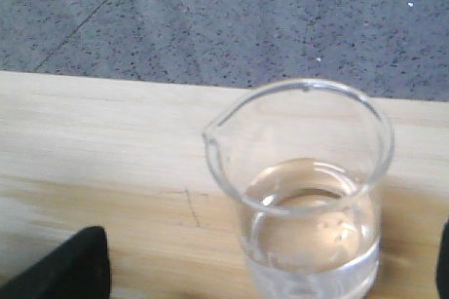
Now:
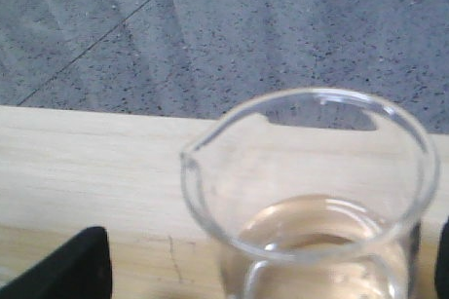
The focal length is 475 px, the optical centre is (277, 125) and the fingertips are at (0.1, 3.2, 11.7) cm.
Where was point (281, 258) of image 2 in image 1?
[280, 213]
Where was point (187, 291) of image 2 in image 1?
[204, 232]
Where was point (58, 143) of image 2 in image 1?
[82, 109]
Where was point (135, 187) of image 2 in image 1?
[154, 148]
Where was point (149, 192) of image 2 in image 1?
[166, 152]
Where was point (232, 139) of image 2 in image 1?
[240, 120]
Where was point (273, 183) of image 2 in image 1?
[271, 150]
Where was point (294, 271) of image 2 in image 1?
[289, 219]
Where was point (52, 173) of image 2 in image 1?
[80, 136]
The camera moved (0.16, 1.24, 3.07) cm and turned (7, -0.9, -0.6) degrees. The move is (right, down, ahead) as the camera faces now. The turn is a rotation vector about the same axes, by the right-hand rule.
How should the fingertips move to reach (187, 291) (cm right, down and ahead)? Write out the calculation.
Same point in image 1: (204, 232)
Lens distortion: small
Corrected for the turn = (204, 232) rotated by (-7, 0.9, 0.6) degrees = (208, 294)
Parallax in x = 208 - 187 = 21 px
Pixels from centre = 208 - 277 = -69 px
Depth = (focal length * move right - pixels from centre * move ahead) / parallax = (475 * 0.16 - (-69) * 3.07) / 21 = (76 - (-211.83)) / 21 = 287.83 / 21 = 13.7 cm
Right of the camera = (x - centre x) * depth / focal length = (187 - 277) * 13.7 / 475 = -2.6 cm
Down from the camera = (y - centre y) * depth / focal length = (291 - 125) * 13.7 / 475 = 4.8 cm
Offset = (right, down, depth) - fingertips = (-2.6, 4.8, 13.7) - (0.1, 3.2, 11.7) = (-2.7, 1.6, 2.0) cm
If I closed now, would that point be between the fingertips? no
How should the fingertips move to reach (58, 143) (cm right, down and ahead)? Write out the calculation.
Same point in image 1: (82, 109)
Lens distortion: small
Corrected for the turn = (82, 109) rotated by (-7, 0.9, 0.6) degrees = (90, 165)
Parallax in x = 90 - 58 = 32 px
Pixels from centre = 90 - 277 = -187 px
Depth = (focal length * move right - pixels from centre * move ahead) / parallax = (475 * 0.16 - (-187) * 3.07) / 32 = (76 - (-574.09)) / 32 = 650.09 / 32 = 20.3 cm
Right of the camera ≈ -9.2 cm
Down from the camera ≈ 0.8 cm
Offset = (right, down, depth) - fingertips = (-9.2, 0.8, 20.3) - (0.1, 3.2, 11.7) = (-9.3, -2.4, 8.6) cm
If I closed now, would that point be between the fingertips? no
